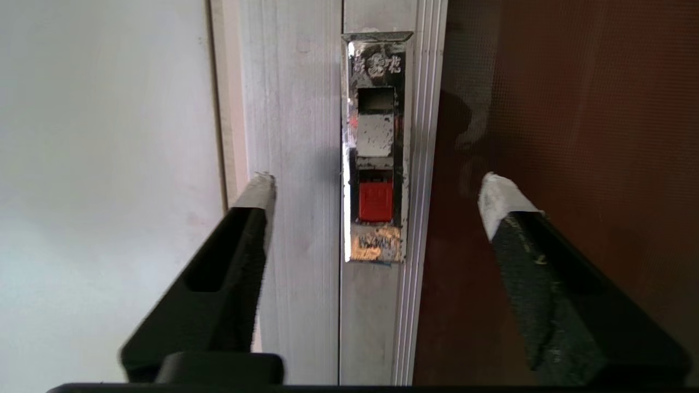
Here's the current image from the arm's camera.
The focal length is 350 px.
Which of pixel (x=179, y=212) and pixel (x=85, y=370) is the camera farther from? pixel (x=85, y=370)
Camera distance of pixel (x=163, y=100) in cm? 32.4 cm
Report the depth value at pixel (x=149, y=44). [cm] 30.7 cm
How far does pixel (x=33, y=258) lie from the point of view of this shot in cm? 40.0 cm
